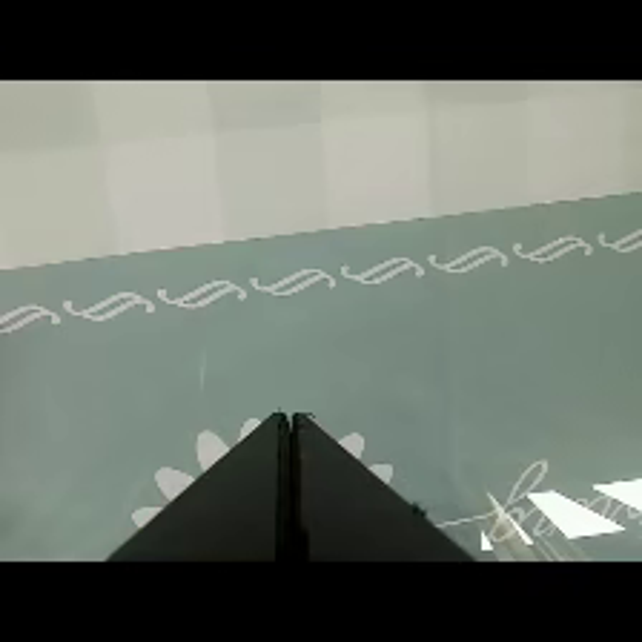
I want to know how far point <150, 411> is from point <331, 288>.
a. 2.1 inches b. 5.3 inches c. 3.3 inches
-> c.
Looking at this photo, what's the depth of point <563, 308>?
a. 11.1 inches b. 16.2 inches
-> a.
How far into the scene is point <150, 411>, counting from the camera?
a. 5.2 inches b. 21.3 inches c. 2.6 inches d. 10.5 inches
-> d.
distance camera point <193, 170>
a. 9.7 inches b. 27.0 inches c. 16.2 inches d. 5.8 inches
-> a.
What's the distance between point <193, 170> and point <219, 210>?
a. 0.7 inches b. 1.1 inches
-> a.
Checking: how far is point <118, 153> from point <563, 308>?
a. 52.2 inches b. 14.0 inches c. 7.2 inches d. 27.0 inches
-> c.
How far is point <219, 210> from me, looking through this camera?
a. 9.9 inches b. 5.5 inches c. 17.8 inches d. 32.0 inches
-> a.
